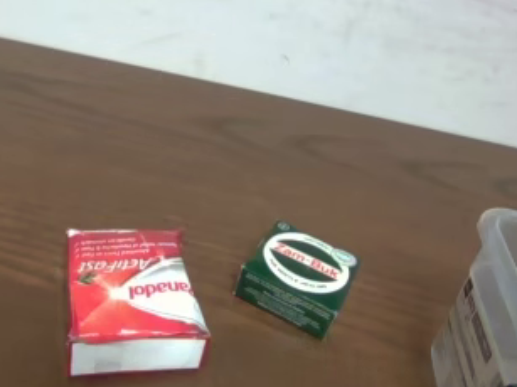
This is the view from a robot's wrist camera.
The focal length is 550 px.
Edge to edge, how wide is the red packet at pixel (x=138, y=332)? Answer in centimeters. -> Probably around 6.3 centimeters.
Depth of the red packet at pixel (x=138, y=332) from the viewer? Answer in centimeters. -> Looks like 26.7 centimeters.
